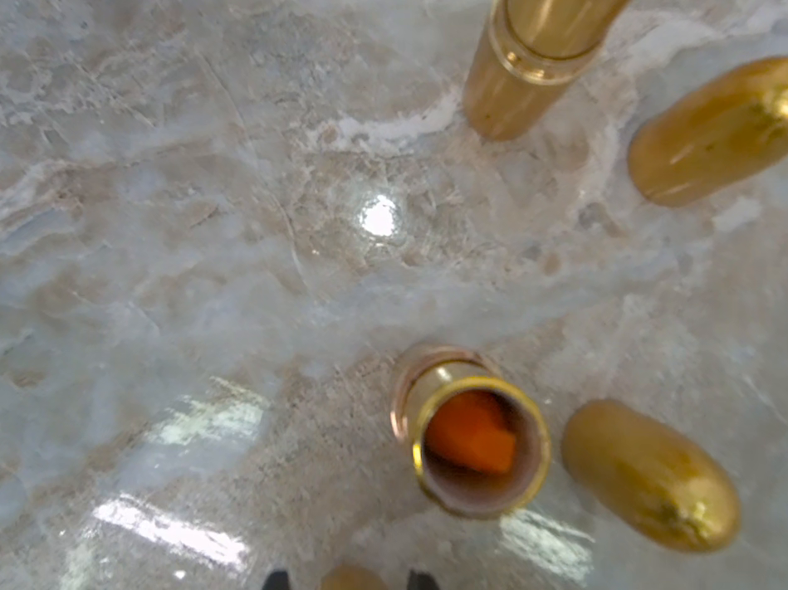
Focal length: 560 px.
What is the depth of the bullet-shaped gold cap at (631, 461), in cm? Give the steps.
True span: about 3.6 cm
Edges: (571, 418), (734, 536)
Apparent span = sqrt((734 - 571)^2 + (536 - 418)^2) = 201 px
Distance = focal length * true span / apparent span = 560 * 3.6 / 201 = 10.0 cm
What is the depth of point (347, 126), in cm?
12.9
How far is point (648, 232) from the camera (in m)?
0.126
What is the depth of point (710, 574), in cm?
12.2
